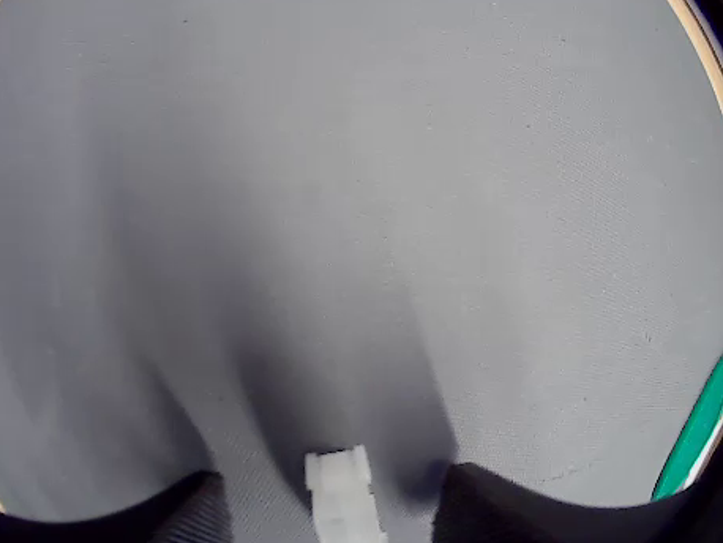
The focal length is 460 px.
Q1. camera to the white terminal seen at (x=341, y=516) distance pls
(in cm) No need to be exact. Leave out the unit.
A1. 6

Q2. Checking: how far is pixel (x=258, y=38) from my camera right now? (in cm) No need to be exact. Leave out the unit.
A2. 8

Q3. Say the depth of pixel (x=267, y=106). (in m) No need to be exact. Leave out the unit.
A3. 0.08

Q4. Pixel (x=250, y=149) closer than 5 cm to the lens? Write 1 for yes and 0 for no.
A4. 0

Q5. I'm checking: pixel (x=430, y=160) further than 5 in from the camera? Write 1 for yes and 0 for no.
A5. 0

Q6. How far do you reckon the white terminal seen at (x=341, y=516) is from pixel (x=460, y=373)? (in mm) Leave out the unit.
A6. 37

